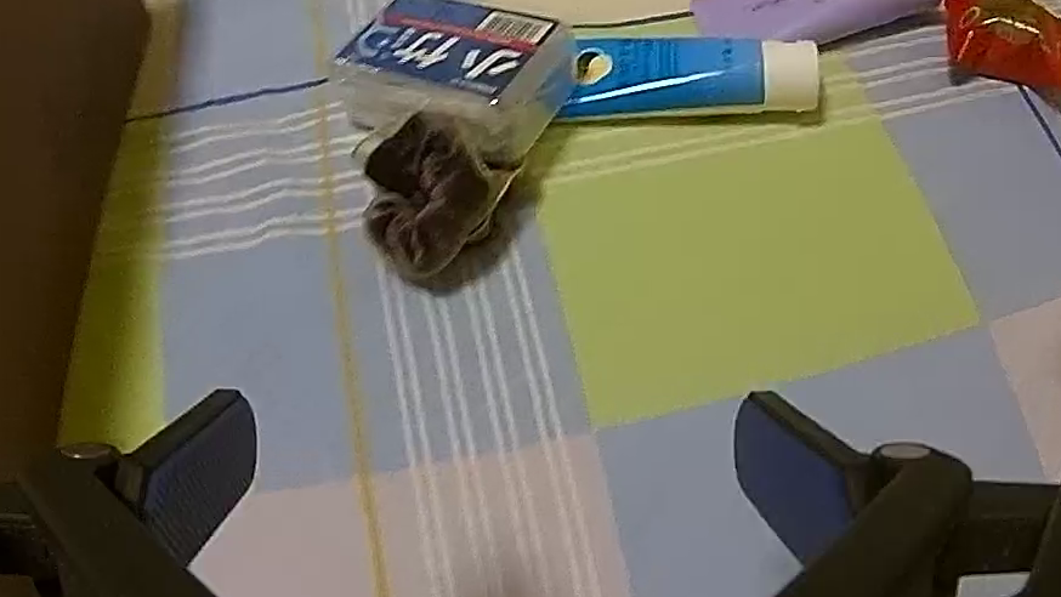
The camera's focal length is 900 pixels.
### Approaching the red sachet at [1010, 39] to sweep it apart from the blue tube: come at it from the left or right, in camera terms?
Left.

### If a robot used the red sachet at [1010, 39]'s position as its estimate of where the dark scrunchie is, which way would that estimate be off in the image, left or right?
Right.

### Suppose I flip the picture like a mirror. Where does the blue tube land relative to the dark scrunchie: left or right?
Left.

